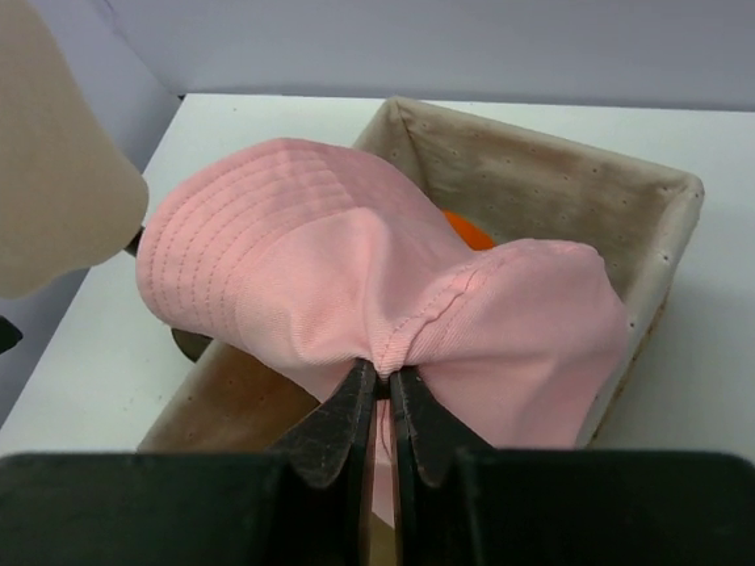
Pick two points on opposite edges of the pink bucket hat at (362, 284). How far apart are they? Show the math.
True size: about 16.8 cm
Edge pixels: (165, 200), (600, 385)
Size in the image = sqrt((600 - 165)^2 + (385 - 200)^2) = 473 px
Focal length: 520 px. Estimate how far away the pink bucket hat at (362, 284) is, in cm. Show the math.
Depth = focal length * true size / size in the image = 520 * 16.8 / 473 = 18.5 cm
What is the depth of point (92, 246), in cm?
39.9
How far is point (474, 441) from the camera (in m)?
0.086
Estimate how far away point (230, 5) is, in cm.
62.9
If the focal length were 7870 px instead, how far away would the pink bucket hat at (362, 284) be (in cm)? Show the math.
Depth = focal length * true size / size in the image = 7870 * 16.8 / 473 = 279.5 cm
